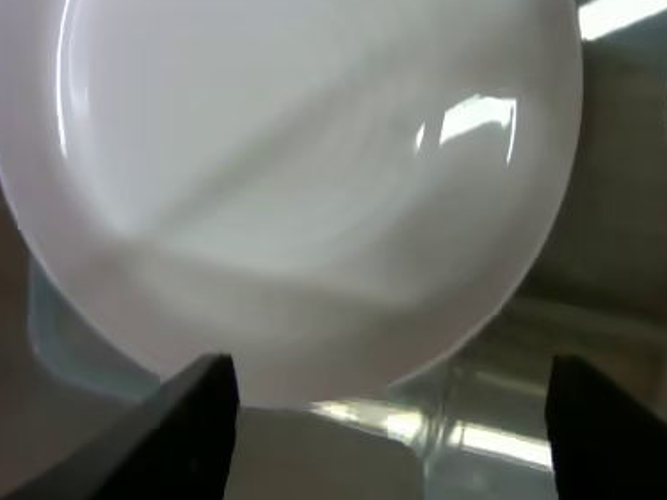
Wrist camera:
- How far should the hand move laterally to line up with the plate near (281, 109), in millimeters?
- Left: 34 mm
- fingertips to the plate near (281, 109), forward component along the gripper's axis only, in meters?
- 0.113 m
